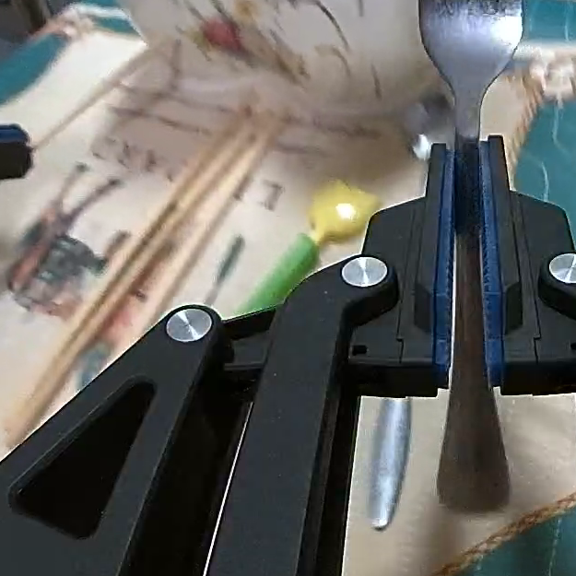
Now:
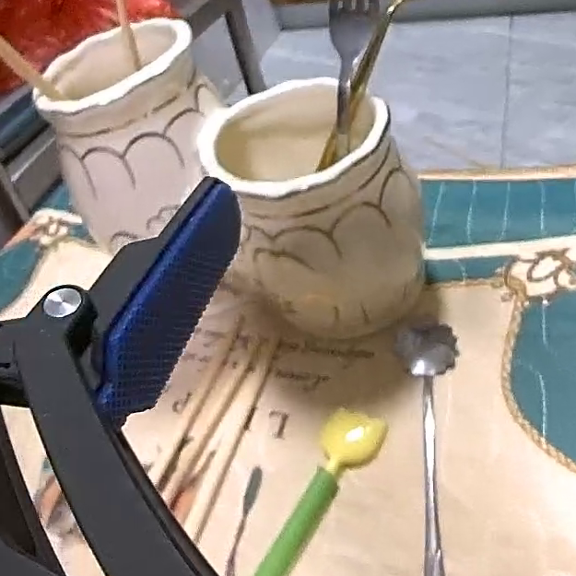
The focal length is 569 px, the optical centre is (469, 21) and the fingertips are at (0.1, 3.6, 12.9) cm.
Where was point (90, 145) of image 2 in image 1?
out of view
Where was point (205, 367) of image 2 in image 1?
[207, 139]
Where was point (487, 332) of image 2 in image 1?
[497, 124]
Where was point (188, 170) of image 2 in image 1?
out of view
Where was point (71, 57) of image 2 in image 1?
out of view
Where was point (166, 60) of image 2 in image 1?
out of view
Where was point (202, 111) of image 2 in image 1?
out of view
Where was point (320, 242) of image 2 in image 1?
out of view
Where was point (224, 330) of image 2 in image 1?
[232, 105]
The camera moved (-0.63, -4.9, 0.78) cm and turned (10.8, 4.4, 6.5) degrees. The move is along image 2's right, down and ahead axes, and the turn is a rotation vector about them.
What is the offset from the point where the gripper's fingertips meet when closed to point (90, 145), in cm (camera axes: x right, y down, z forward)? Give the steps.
Match in image 1: out of view, so can't triangulate
Depth ≈ 18.8 cm
Right of the camera ≈ -15.3 cm
Down from the camera ≈ 5.0 cm
From the fingertips = (right, down, depth) − fingertips = (-15.3, 5.0, 18.8) − (0.1, 3.6, 12.9) = (-15.4, 1.4, 5.9) cm
Between the fingers? no
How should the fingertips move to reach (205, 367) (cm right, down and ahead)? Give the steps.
Match in image 1: (207, 139)
Lens distortion: too large to triangulate
Depth ≈ 20.8 cm
Right of the camera ≈ -12.3 cm
Down from the camera ≈ 16.2 cm
From the fingertips = (right, down, depth) − fingertips = (-12.3, 16.2, 20.8) − (0.1, 3.6, 12.9) = (-12.4, 12.6, 7.9) cm
Between the fingers? no
